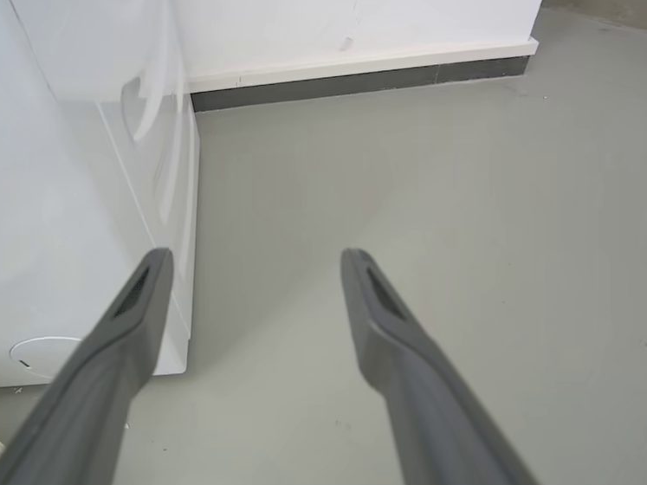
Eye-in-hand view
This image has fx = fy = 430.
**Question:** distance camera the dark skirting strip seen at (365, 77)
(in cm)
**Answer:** 87.8

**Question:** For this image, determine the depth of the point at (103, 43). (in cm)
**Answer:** 28.8

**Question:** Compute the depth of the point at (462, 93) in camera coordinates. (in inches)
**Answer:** 35.5

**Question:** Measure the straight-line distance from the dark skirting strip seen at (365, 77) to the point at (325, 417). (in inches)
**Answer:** 26.1

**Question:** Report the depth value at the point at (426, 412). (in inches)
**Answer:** 3.0

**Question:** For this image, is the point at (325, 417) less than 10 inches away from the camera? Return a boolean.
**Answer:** false

